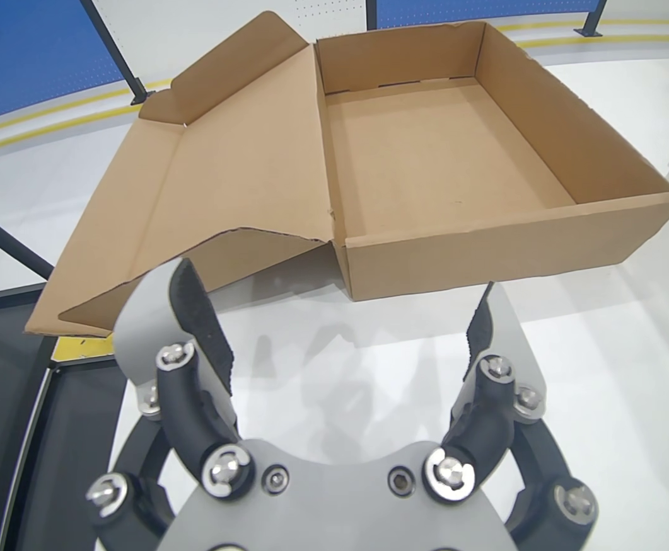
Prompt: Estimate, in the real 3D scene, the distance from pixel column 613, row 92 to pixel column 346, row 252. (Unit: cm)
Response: The distance is about 45.6 centimeters.

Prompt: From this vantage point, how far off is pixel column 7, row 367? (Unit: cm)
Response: Looks like 43.1 centimeters.

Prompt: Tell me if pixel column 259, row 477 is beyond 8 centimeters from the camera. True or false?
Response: false

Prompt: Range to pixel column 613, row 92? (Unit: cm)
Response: About 36.0 centimeters.

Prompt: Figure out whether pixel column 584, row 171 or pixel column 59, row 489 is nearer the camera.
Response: Pretty sure it's pixel column 584, row 171.

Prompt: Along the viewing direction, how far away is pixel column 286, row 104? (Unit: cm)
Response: Roughly 29.2 centimeters.

